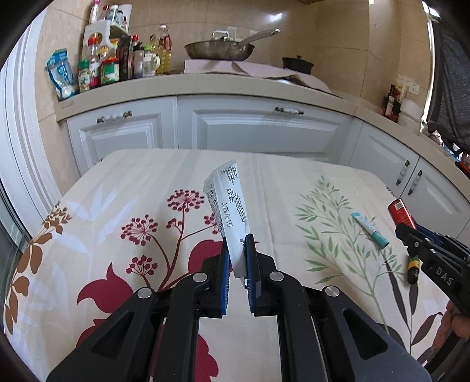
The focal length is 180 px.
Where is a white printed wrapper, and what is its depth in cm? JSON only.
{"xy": [222, 187], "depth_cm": 11.7}
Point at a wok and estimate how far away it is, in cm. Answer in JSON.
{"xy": [213, 49], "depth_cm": 54.2}
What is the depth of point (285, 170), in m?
0.365
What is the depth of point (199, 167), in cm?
34.6
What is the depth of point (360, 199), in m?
0.312
